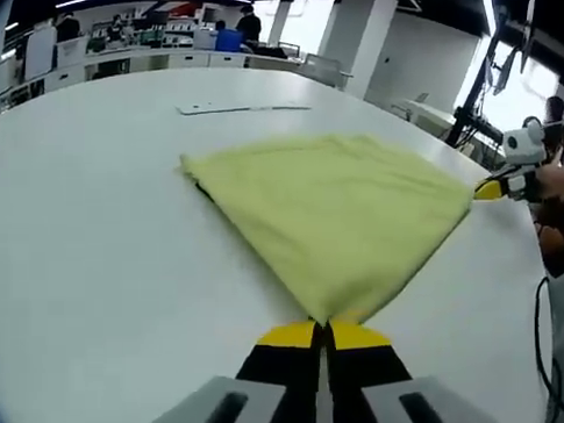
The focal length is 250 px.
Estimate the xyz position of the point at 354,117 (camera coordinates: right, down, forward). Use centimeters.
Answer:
(16.5, -22.4, 53.6)

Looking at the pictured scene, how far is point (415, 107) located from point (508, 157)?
204.9 cm

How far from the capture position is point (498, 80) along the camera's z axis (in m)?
1.04

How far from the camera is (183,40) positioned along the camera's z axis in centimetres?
434.6

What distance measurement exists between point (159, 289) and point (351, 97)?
0.92 metres

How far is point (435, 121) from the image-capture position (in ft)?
5.76

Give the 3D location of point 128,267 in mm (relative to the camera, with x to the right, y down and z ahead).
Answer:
(-97, 34, 129)

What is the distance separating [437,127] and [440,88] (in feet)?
9.19

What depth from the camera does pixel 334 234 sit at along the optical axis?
0.18 m

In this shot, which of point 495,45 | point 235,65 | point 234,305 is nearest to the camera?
point 234,305

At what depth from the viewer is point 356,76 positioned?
3825 mm

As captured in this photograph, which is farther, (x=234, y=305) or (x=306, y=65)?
(x=306, y=65)

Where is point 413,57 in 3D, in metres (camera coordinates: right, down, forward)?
(2.505, -3.179, 3.714)

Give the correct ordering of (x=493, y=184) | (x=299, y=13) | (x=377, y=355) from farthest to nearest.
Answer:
(x=299, y=13)
(x=493, y=184)
(x=377, y=355)

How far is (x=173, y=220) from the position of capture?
0.17 m

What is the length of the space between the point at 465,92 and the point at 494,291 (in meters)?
4.96

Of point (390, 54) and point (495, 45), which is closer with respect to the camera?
point (495, 45)

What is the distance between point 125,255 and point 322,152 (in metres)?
0.25

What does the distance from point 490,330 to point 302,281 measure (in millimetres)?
161

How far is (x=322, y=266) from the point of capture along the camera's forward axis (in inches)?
5.95

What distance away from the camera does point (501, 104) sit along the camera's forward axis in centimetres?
266.4

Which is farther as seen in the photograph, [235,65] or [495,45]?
[235,65]

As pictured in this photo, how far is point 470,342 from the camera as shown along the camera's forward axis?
118mm
